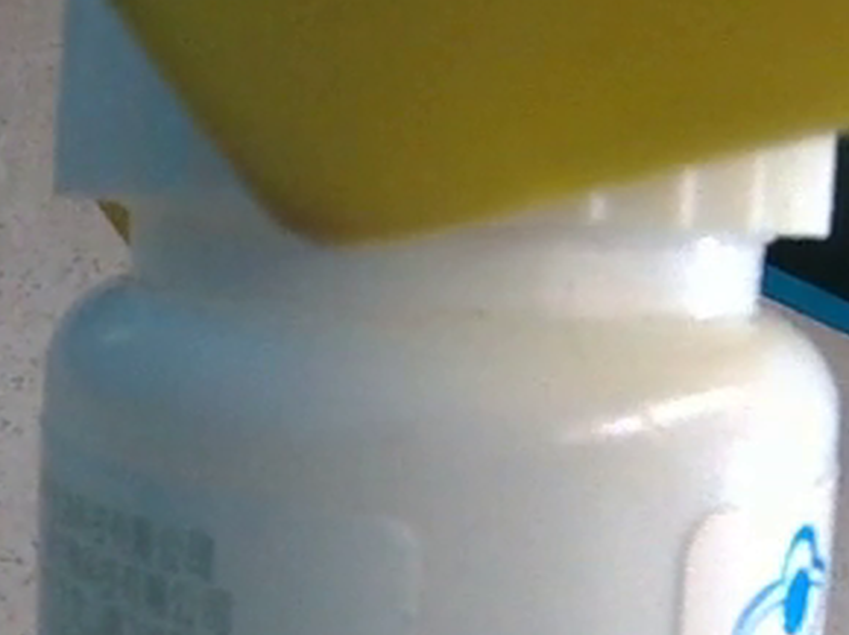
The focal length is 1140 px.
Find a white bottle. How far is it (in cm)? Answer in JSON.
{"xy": [434, 531], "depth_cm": 5.1}
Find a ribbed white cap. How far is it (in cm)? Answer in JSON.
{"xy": [130, 144], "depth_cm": 5.9}
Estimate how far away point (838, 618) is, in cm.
42.6
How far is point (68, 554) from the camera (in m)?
0.060
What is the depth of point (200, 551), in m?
0.054
